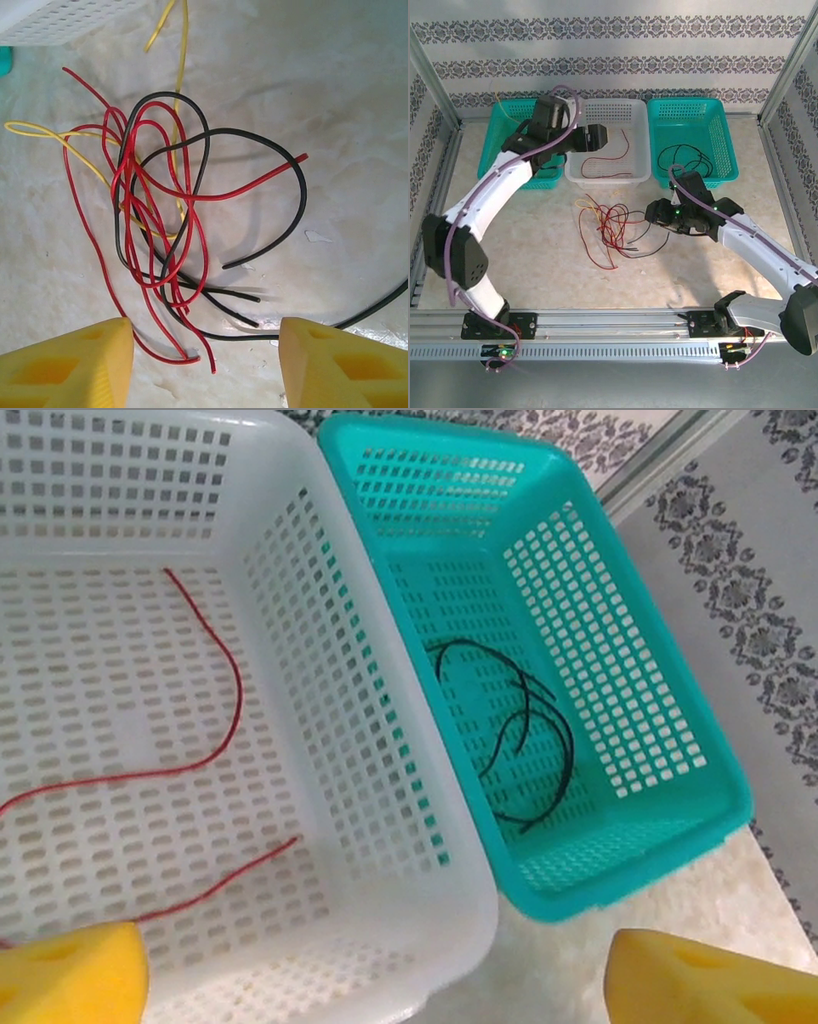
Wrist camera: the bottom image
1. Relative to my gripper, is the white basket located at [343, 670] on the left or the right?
Pretty sure it's left.
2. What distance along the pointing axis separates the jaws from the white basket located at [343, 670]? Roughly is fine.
The white basket located at [343, 670]: 0.28 m.
